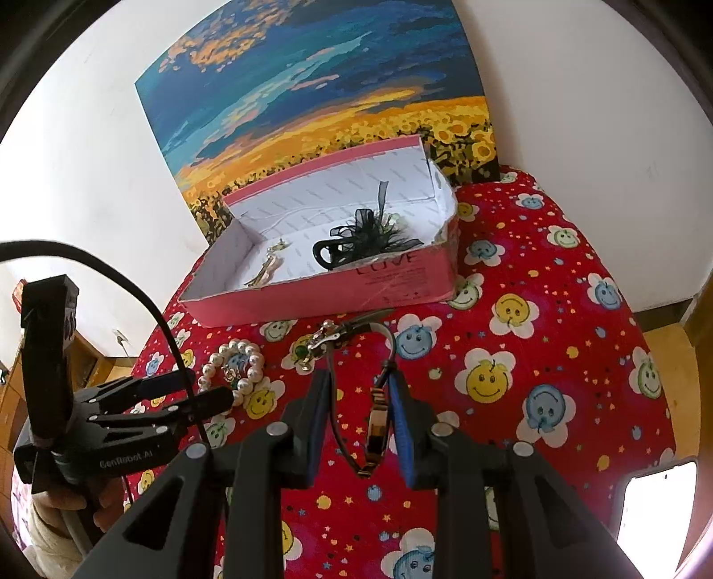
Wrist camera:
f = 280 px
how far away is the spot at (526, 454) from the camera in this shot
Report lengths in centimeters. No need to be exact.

~6cm

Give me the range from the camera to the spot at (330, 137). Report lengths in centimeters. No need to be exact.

~30cm

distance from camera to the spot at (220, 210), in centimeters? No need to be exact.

~40cm

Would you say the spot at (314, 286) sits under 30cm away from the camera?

Yes

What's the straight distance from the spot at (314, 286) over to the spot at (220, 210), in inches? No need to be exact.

~13in

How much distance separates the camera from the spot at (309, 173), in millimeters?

~294mm

